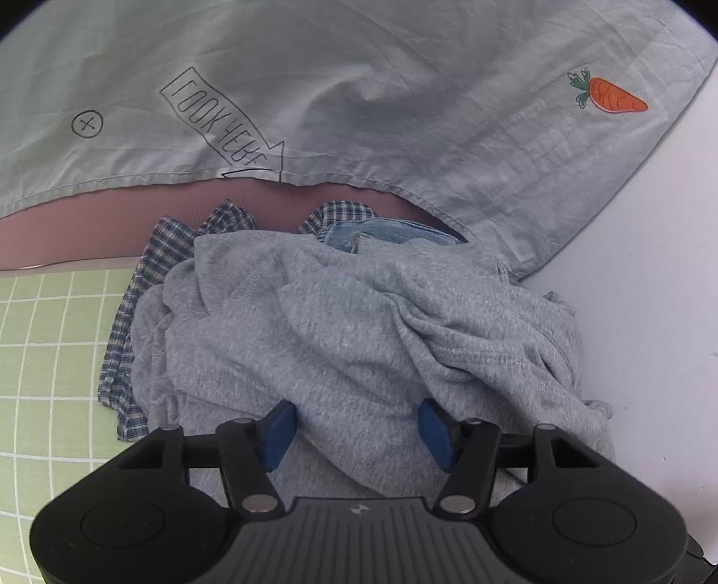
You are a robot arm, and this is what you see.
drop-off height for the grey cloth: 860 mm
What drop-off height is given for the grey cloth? The drop-off height given for the grey cloth is 860 mm.
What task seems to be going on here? The gripper seems to be handling a pile of clothes or other fabric items, perhaps to pick them up or sort them.
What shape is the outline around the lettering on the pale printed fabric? An arrow
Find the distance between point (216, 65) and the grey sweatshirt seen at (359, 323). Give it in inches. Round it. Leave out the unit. 9
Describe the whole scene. A heap of crumpled grey cloth lies in front of a black gripper, with some checked fabric and a bit of denim showing from behind it. A pale grey printed fabric spreads across the top, with a dusty pink strip below it. There is a green surface with white grid lines on the left and a plain whitish surface on the right.
